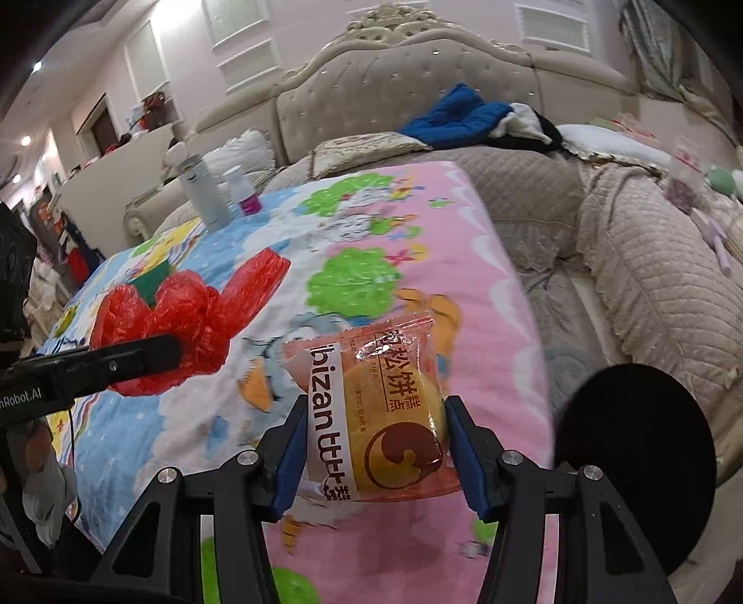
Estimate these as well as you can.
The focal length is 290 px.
- What's the camera's distance to the orange snack packet near (377, 439)? In meters, please. A rough figure will do. Just the number.
= 0.09
- Quick check: width of the orange snack packet near (377, 439)? In meters, please. A rough figure will do. Just the number.
= 0.05
- Between the red plastic bag near (205, 317) and the orange snack packet near (377, 439), what's the distance? In meters, please. A rough figure will do. Just the number.
= 0.11
